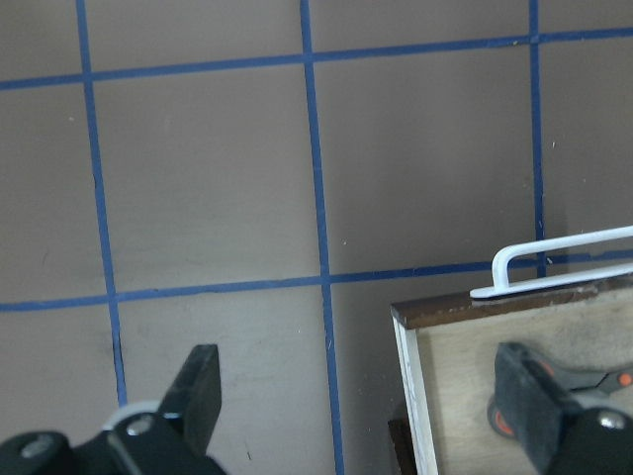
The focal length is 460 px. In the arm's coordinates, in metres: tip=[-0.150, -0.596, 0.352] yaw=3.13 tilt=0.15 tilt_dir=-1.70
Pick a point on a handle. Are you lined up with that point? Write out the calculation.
Handle: at (501, 287)
Where the gripper would land: (336, 252)
Gap right in the picture ~ 0.124 m
Gap up in the picture ~ -0.014 m
Picture right, in the arm's axes = (cos(yaw), sin(yaw)) = (cos(3.13), sin(3.13)) = (-1.000, 0.012)
Picture up, in the arm's axes = (-sin(yaw), cos(yaw)) = (-0.012, -1.000)
Move = gap right * picture right + gap up * picture up = 0.124 * (-1.000, 0.012) + (-0.014) * (-0.012, -1.000) = (-0.124, 0.015) m
Target = tip + move = (-0.150, -0.596) + (-0.124, 0.015) = (-0.274, -0.581) m
Length of the move = sqrt((-0.124)**2 + 0.015**2) = 0.125 m
Lined up (within 0.02 m)? 0.125 >= 0.02, so no
